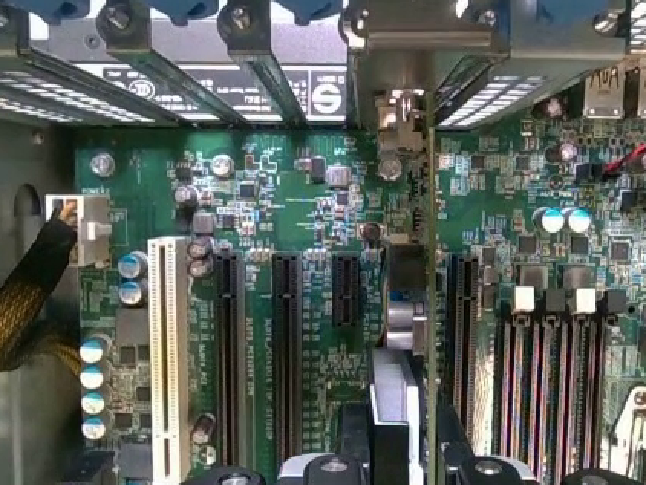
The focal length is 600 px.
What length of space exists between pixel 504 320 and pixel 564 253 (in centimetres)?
3.2

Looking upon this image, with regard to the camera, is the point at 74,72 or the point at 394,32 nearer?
the point at 394,32

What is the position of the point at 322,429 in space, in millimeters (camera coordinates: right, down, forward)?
(0, 67, 217)

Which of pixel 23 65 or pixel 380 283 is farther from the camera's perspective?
pixel 380 283

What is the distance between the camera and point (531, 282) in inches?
8.18

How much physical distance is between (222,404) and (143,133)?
99 millimetres

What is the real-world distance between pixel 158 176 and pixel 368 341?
0.308 ft

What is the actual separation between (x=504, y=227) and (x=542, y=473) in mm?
91

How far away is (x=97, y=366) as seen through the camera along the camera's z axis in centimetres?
21.4

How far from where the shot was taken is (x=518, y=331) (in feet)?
0.690

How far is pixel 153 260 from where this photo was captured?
0.663ft

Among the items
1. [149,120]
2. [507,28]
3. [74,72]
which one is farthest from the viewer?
[149,120]

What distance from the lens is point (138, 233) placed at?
0.703 ft

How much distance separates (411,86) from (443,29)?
3.0 cm

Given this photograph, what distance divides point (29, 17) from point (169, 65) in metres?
0.024

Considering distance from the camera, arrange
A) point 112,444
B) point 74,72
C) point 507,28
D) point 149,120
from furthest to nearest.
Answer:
point 112,444 > point 149,120 > point 74,72 > point 507,28

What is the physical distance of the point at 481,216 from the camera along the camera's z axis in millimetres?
210

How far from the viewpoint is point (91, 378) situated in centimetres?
21.2

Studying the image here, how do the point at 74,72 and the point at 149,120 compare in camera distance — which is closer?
the point at 74,72

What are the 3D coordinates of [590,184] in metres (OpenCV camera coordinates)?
(0.094, -0.021, 0.208)

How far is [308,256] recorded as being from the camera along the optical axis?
0.698 ft

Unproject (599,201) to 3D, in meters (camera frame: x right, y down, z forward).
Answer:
(0.098, -0.015, 0.208)

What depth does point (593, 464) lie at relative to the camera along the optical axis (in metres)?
0.213
